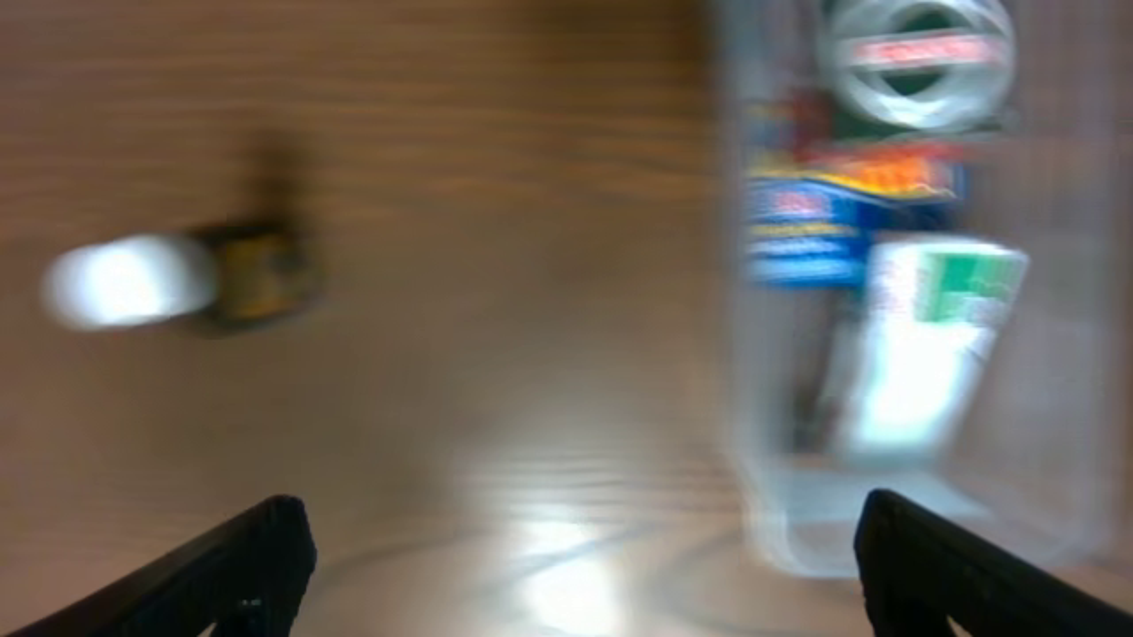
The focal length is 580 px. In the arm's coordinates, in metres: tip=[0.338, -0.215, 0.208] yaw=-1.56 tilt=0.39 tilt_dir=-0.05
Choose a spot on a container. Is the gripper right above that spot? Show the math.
Container: at (981, 432)
Where the gripper would land: (558, 353)
Offset right in the image ≈ 0.236 m
Offset up in the image ≈ -0.041 m
Image right, in the arm's axes = (cos(yaw), sin(yaw)) = (cos(-1.56), sin(-1.56)) = (0.011, -1.000)
Image up, in the arm's axes = (-sin(yaw), cos(yaw)) = (1.000, 0.011)
Move = offset right × image right + offset up × image up = 0.236 × (0.011, -1.000) + (-0.041) × (1.000, 0.011) = (-0.038, -0.236) m
Target = tip + move = (0.338, -0.215) + (-0.038, -0.236) = (0.300, -0.451) m
Distance to move = √((-0.038)² + (-0.236)²) = 0.239 m
Lined up (within 0.02 m)? 0.239 ≥ 0.02, so no
